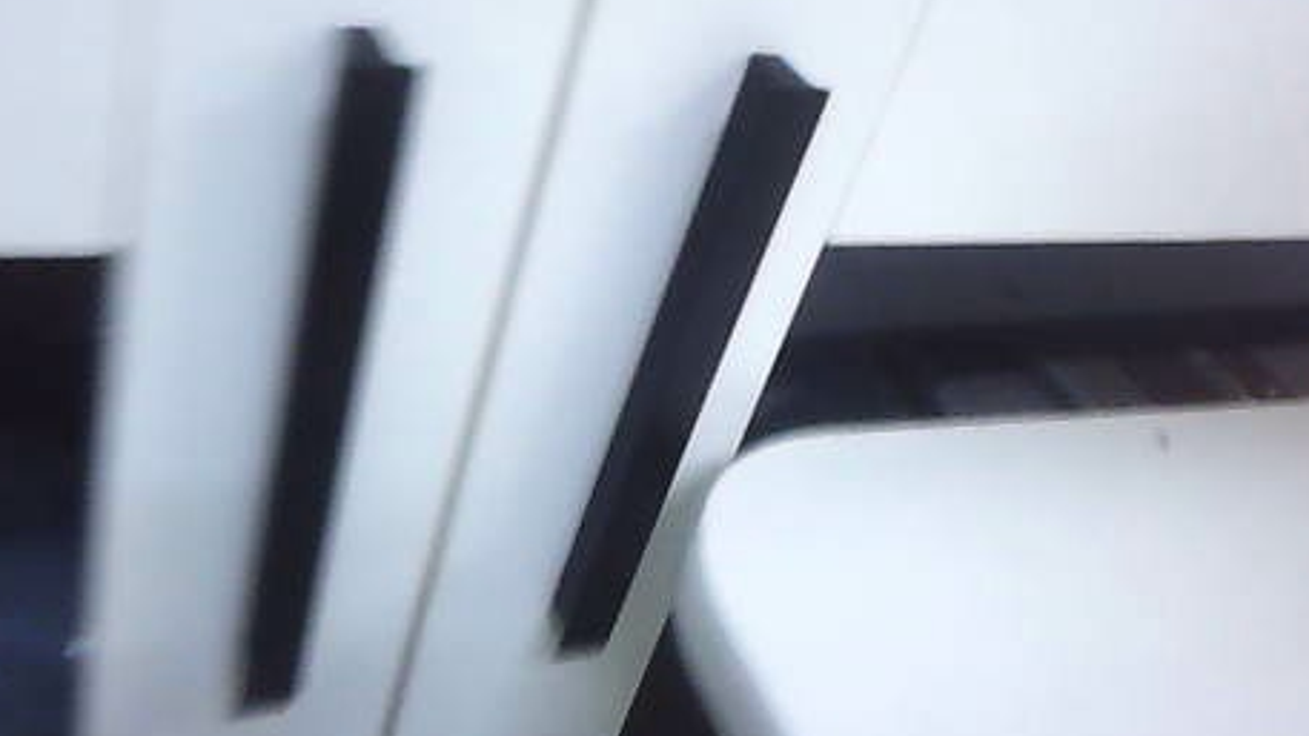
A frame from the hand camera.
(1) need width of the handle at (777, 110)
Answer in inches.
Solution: 0.6 in
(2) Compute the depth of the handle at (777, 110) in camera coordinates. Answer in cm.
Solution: 22.4 cm
